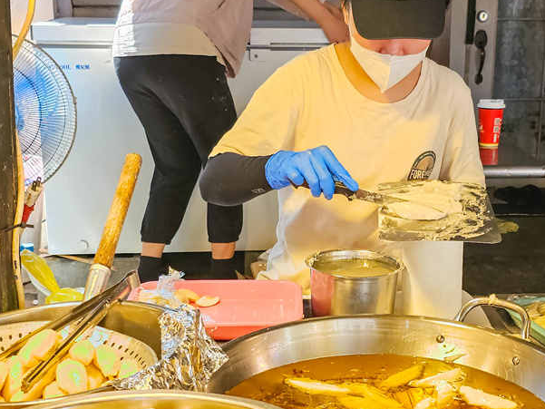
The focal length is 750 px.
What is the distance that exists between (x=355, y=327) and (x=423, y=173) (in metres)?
0.81

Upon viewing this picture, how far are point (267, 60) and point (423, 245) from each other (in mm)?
2903

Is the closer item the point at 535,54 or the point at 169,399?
the point at 169,399

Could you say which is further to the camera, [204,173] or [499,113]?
[499,113]

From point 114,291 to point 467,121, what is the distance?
1.26 meters

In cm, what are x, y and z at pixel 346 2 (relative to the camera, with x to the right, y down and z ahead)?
(19, -52, 192)

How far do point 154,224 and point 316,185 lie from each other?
2.49 metres

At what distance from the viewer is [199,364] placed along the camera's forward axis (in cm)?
113

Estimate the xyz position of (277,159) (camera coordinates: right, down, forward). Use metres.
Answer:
(0.01, -0.10, 1.70)

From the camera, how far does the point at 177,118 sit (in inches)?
152

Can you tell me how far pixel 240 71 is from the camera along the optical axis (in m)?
4.19

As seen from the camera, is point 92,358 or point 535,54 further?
point 535,54

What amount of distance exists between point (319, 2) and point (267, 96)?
1.48 meters

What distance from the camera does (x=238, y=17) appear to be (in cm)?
370

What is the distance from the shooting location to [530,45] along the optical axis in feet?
17.9

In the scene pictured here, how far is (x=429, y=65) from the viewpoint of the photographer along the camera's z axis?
6.94ft

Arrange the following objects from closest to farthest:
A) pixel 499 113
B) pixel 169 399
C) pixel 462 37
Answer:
pixel 169 399
pixel 499 113
pixel 462 37

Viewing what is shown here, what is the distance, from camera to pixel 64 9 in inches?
184

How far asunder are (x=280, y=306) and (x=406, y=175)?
722 mm

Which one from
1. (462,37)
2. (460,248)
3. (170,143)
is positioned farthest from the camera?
(462,37)

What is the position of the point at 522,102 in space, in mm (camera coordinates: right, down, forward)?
(1908, -777, 5594)

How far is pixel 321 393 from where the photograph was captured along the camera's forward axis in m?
1.25

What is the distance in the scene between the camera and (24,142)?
2.92 metres
